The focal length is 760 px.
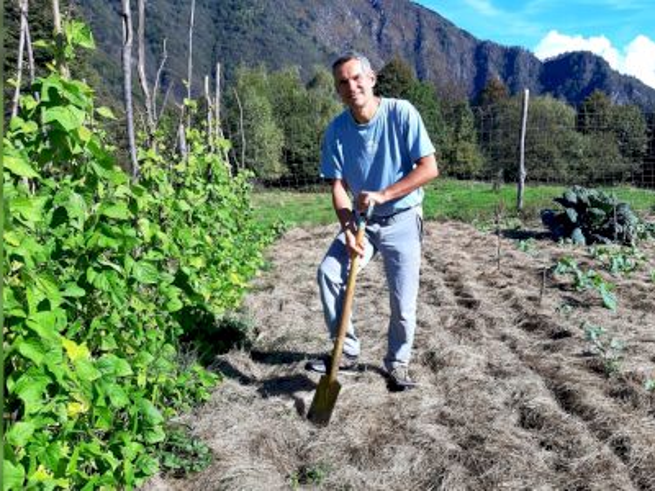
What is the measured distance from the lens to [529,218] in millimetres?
12483

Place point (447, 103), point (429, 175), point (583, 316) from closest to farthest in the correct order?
1. point (429, 175)
2. point (583, 316)
3. point (447, 103)

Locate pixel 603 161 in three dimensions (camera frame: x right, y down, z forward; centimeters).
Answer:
(604, -184, 1659)

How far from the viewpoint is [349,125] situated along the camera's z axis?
153 inches

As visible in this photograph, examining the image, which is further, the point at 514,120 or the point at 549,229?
the point at 514,120

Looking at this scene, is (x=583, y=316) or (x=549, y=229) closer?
(x=583, y=316)

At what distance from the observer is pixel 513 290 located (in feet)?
21.5

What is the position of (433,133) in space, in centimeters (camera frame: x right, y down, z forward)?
(463, -490, 3329)

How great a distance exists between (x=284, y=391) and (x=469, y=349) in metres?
1.35

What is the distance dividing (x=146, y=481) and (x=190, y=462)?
25cm

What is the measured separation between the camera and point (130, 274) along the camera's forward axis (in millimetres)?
2880

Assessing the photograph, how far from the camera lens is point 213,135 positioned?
327 inches

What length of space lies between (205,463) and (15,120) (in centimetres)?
162

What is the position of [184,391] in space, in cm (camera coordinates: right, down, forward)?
(-69, 71, 371)

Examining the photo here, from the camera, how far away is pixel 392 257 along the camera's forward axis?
152 inches

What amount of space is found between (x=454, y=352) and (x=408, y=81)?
42299 millimetres

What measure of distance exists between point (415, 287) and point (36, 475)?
2.26 meters

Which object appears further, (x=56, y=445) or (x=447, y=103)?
(x=447, y=103)

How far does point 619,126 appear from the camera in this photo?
14253 millimetres

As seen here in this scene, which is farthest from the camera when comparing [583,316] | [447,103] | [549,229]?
[447,103]

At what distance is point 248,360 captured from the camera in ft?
14.7

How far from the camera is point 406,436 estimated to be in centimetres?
344

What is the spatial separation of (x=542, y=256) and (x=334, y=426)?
574 cm
